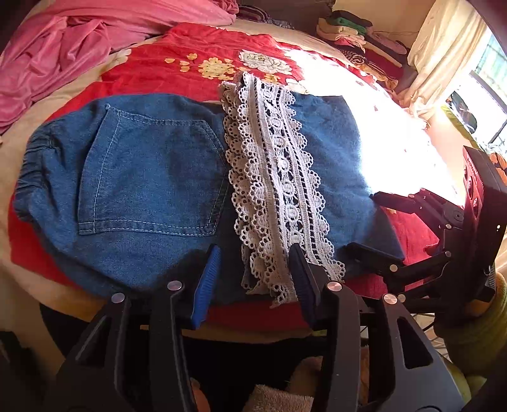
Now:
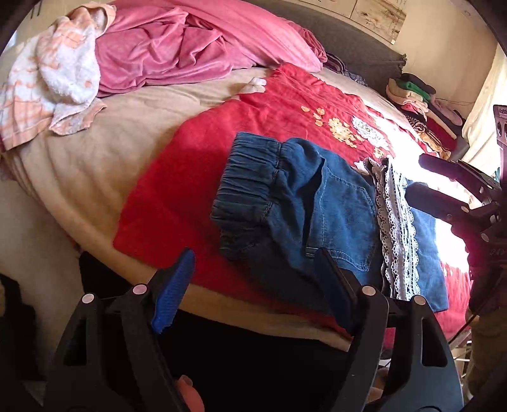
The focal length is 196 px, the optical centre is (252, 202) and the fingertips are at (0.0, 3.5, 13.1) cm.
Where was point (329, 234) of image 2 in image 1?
[105, 199]
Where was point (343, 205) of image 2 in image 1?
[166, 153]
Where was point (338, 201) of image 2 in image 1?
[158, 149]
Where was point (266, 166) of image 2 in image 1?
[38, 153]
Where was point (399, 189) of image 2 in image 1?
[269, 105]
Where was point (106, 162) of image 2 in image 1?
out of view
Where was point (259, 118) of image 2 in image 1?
[111, 90]
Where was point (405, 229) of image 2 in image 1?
[281, 160]
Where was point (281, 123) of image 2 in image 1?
[134, 85]
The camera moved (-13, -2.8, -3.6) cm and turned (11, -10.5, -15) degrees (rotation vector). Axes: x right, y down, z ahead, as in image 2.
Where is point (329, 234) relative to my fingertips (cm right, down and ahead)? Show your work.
Same point in image 1: (105, 199)
Lens distortion: too large to triangulate
Depth by eye ≈ 14.6 cm
Right of the camera ≈ 6.2 cm
Down from the camera ≈ 2.5 cm
Offset = (right, down, depth) - fingertips = (6.2, 2.5, 14.6) - (0.0, 3.5, 13.1) = (6.2, -1.0, 1.5) cm
Between the fingers? no
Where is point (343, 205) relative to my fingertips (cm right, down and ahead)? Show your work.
Same point in image 1: (166, 153)
Lens distortion: too large to triangulate
Depth by eye ≈ 19.5 cm
Right of the camera ≈ 9.7 cm
Down from the camera ≈ 0.4 cm
Offset = (right, down, depth) - fingertips = (9.7, 0.4, 19.5) - (0.0, 3.5, 13.1) = (9.7, -3.1, 6.4) cm
Between the fingers? no
